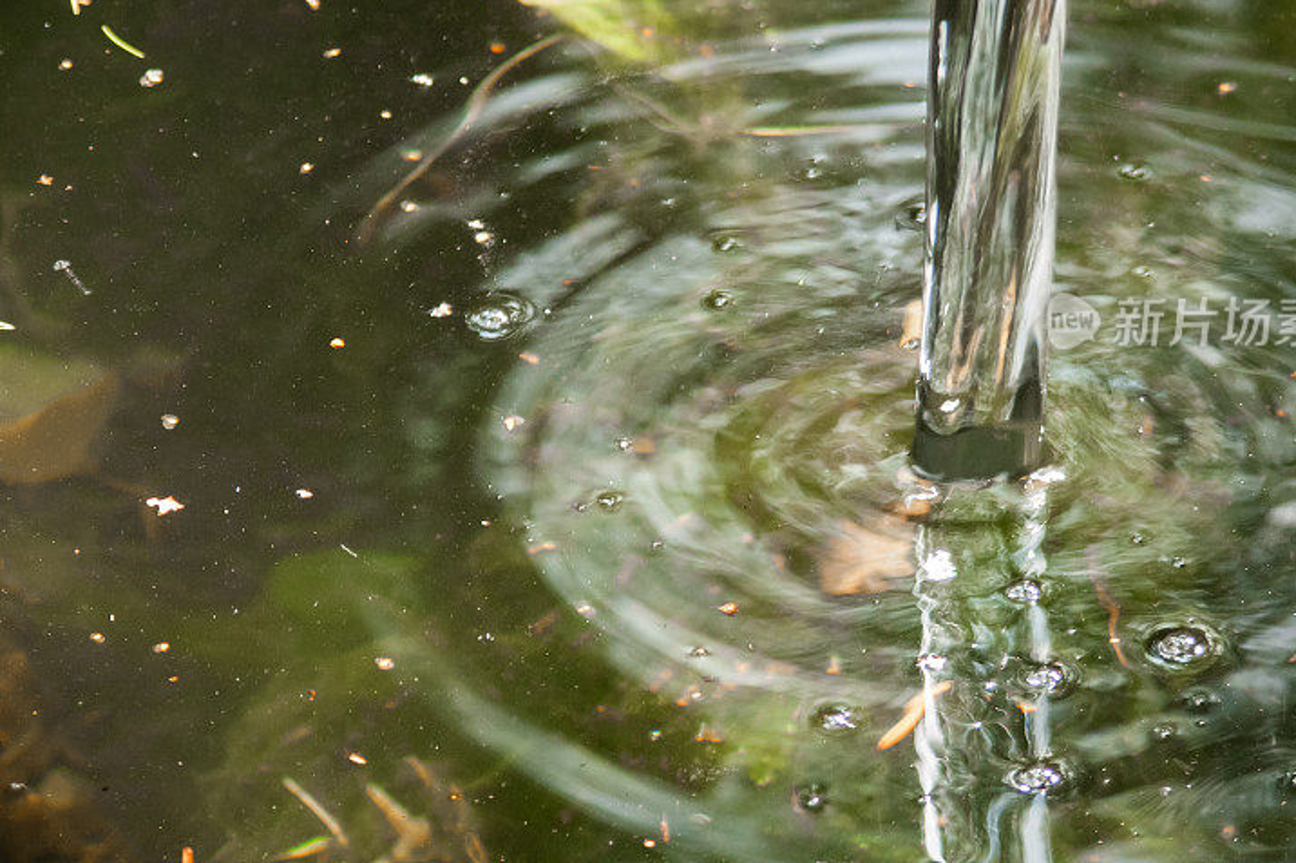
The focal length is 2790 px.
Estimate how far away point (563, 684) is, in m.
0.38
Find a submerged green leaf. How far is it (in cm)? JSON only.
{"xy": [601, 11], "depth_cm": 49.0}
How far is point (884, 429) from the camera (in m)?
0.41
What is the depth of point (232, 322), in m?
0.43
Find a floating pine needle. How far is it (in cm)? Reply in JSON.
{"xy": [455, 136], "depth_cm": 46.1}
